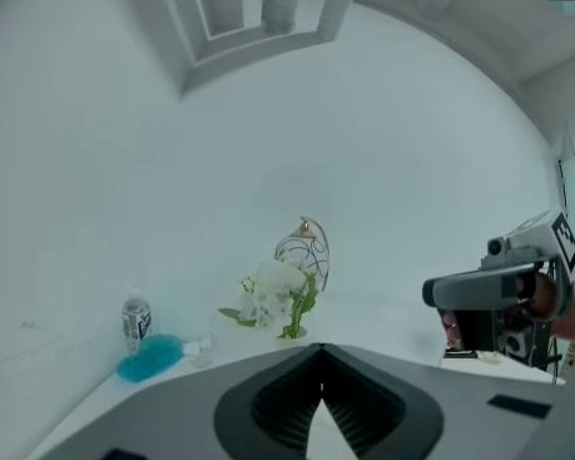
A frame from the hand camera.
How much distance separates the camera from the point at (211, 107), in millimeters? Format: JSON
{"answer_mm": 583}

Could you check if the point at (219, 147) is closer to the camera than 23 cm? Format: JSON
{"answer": false}

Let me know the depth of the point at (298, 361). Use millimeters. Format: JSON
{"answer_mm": 81}

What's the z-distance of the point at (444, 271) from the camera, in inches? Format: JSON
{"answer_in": 22.7}

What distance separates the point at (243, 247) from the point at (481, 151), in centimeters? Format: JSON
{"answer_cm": 119.7}

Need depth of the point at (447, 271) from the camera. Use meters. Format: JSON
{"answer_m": 0.578}

